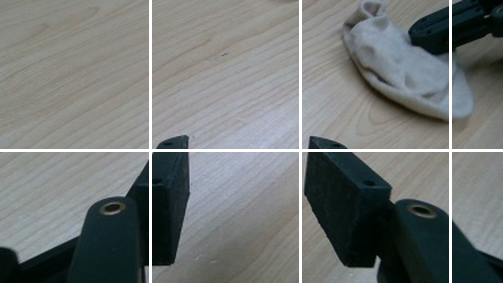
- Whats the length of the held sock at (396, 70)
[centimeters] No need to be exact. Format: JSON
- {"value_cm": 11}
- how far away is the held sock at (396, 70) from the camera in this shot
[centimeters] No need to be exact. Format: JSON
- {"value_cm": 19}
